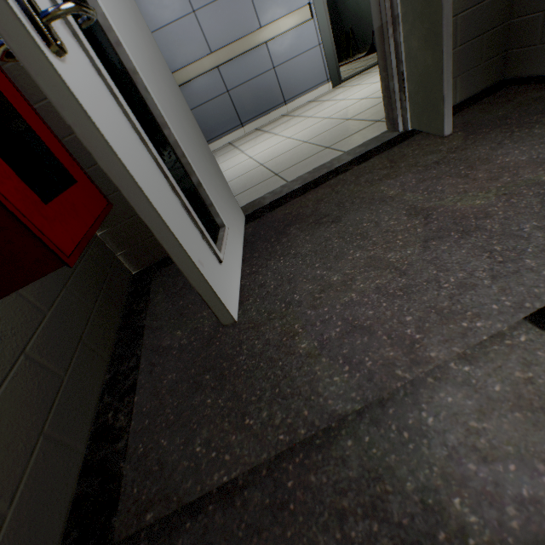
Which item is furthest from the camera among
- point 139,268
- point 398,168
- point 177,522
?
point 139,268

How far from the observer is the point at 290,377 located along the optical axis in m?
0.83

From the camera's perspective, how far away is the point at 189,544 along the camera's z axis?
613 millimetres

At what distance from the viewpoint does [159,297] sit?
1512 millimetres

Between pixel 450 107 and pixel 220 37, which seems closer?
pixel 450 107

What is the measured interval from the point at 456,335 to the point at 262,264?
0.86 m

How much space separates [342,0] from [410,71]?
766 cm

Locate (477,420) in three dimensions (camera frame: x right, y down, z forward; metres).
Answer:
(0.44, 0.32, 0.58)

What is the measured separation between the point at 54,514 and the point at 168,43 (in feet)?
16.3

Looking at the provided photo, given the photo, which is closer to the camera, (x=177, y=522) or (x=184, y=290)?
(x=177, y=522)

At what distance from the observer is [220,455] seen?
2.41 ft

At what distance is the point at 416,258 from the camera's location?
1.00 metres

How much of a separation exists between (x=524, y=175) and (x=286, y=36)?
14.6 ft

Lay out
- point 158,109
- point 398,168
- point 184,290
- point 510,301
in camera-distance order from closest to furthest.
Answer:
point 510,301 → point 158,109 → point 184,290 → point 398,168

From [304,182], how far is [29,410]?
1.83 m

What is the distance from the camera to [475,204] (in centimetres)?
109

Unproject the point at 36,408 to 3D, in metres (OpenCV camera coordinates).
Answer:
(-0.72, 0.42, 0.83)

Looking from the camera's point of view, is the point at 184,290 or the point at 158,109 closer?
the point at 158,109

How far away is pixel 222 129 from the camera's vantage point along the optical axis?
177 inches

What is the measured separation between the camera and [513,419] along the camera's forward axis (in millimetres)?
561

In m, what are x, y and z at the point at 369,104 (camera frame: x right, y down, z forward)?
(1.04, -1.80, 2.92)

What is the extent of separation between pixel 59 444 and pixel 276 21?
526 centimetres

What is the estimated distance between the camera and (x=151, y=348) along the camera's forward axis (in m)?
1.20
